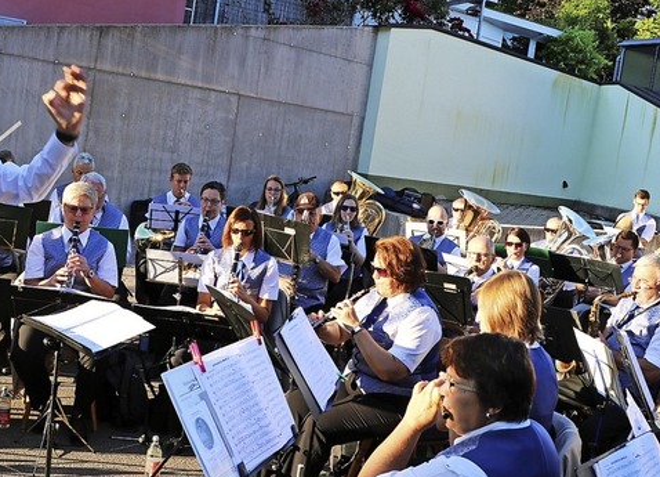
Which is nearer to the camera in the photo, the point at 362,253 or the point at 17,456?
the point at 17,456

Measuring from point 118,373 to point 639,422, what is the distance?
402 cm

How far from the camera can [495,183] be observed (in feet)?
65.5

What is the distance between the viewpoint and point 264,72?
50.6 feet

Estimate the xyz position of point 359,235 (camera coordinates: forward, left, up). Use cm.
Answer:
(992, -31, 3)

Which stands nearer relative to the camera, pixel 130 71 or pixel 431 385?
pixel 431 385

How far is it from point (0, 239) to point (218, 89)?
749 centimetres

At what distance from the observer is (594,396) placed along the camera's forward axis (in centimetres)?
637

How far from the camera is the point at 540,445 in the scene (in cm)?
304

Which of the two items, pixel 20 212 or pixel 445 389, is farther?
pixel 20 212

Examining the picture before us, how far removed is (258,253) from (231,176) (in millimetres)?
8507

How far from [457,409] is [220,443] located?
0.85 metres

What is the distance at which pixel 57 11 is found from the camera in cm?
1533

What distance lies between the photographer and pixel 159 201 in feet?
33.1

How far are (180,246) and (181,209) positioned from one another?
81cm

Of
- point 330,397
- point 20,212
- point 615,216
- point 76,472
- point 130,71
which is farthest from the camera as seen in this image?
point 615,216

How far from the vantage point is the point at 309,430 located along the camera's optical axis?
498cm

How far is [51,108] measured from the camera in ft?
10.2

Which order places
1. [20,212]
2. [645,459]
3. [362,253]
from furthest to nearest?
[362,253] > [20,212] > [645,459]

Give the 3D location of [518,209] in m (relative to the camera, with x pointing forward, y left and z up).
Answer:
(20.59, -4.13, 0.64)

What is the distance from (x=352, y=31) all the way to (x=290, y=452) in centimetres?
1275

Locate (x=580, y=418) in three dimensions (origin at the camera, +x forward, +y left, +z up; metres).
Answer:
(6.51, -1.73, -1.24)

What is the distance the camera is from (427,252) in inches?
353
